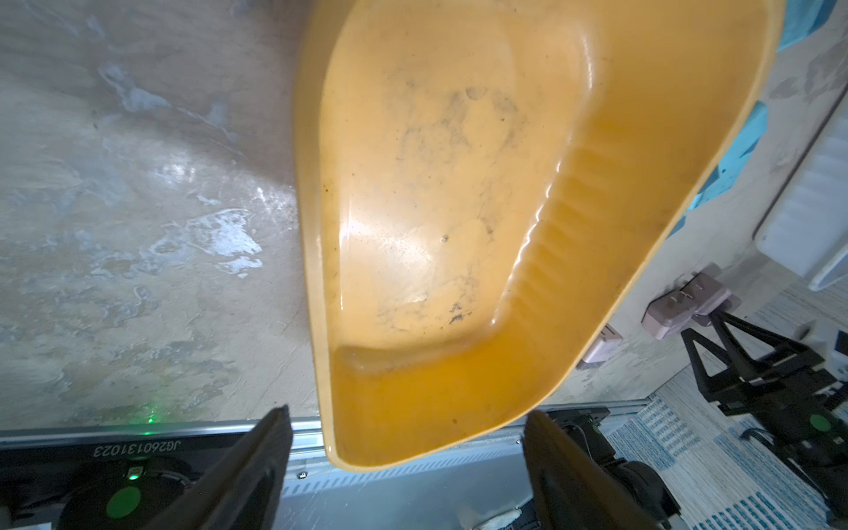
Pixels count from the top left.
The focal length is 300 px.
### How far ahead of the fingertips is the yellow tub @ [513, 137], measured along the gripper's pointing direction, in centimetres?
10

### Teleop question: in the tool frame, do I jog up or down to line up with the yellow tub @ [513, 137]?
up

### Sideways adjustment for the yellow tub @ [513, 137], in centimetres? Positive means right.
5

